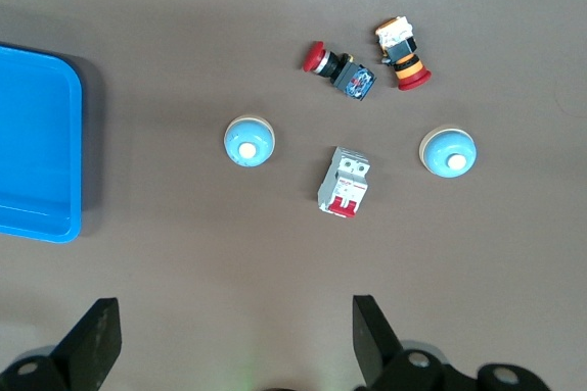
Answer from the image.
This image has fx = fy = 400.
> From where this photo was taken, how far away is the white breaker at (345, 186)? A rough figure will do. Write numbers in words.
Four hundred sixty-three millimetres
> Where's the white breaker at (345, 186) relative to the claw, left or right?
Right
